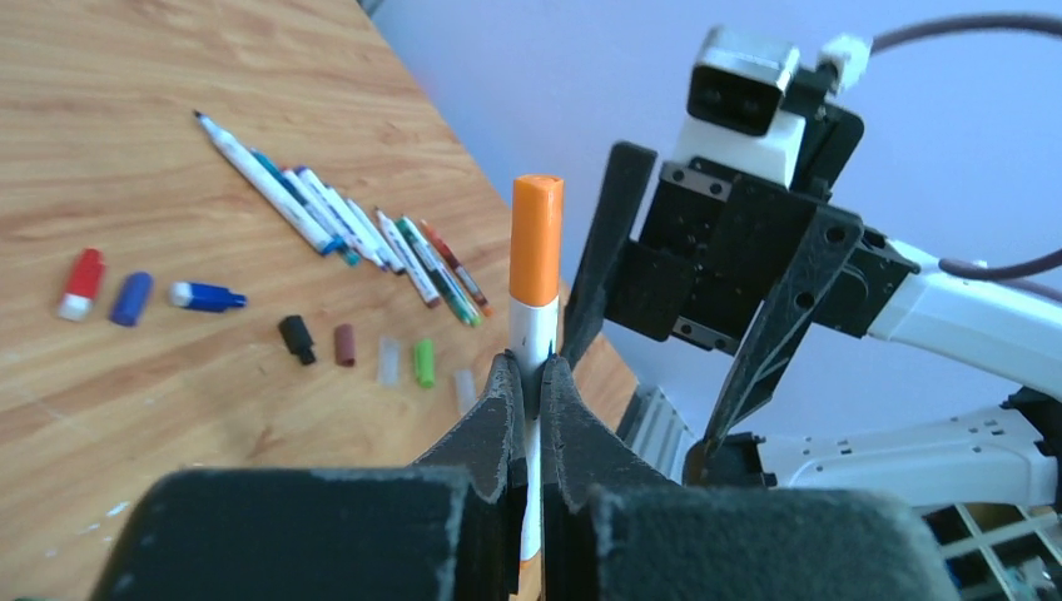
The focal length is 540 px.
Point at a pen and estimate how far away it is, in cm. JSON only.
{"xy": [223, 140], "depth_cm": 39.6}
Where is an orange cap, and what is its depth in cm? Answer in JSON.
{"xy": [536, 188], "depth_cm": 11.8}
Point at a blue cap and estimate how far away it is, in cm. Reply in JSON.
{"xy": [134, 294], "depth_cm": 28.5}
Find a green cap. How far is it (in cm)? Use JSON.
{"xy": [426, 349], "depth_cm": 44.4}
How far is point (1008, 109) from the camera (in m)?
0.580
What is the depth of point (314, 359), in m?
0.353
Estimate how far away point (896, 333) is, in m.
0.352
